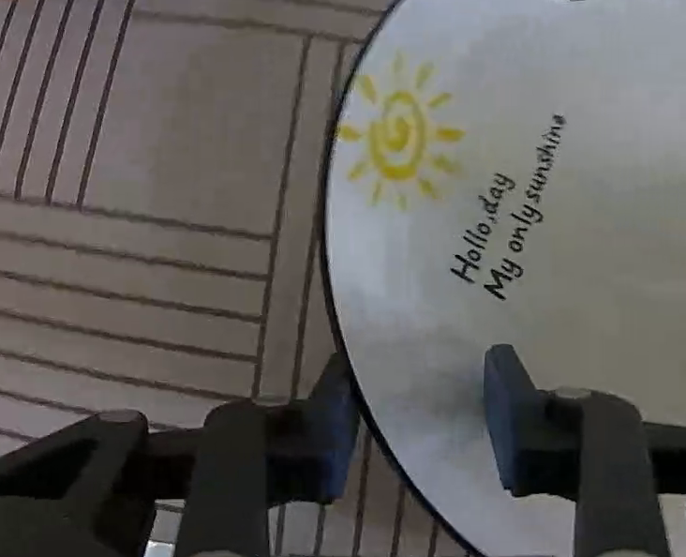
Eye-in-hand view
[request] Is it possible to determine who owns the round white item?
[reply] The photo does not indicate who owns it, so I cannot tell.
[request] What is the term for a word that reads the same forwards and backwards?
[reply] Such a word is called a palindrome.
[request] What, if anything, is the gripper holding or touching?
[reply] The gripper's jaws are positioned on either side of the plate's rim, but it is not clear whether they are touching it.
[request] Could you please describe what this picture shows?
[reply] The picture shows the two dark jaws of a gripper near the edge of a white, dark-rimmed round plate decorated with a yellow sun and handwritten-style black text, resting on a beige surface patterned with dark lines.
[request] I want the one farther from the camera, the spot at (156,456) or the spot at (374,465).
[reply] spot at (374,465)
